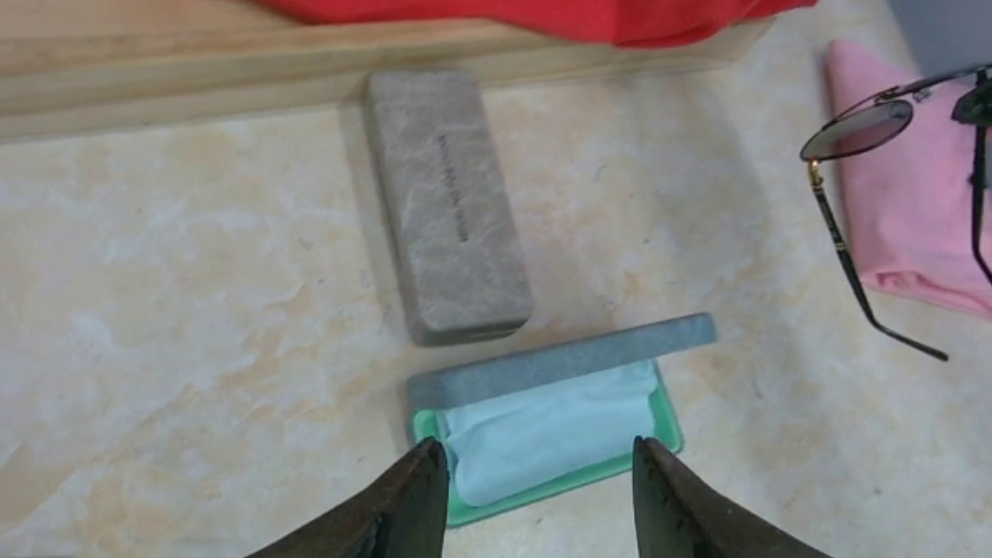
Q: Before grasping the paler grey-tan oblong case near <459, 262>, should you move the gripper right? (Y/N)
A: N
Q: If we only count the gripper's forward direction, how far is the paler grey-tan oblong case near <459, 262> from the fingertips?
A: Close to 19.2 cm.
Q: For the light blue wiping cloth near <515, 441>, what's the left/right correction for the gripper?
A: Around 1.4 cm to the left.
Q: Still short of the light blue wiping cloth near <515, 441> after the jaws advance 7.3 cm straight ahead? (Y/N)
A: Y
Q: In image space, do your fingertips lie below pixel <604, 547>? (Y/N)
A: N.
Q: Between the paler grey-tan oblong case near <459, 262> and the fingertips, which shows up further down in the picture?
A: In the picture, the fingertips appear further down.
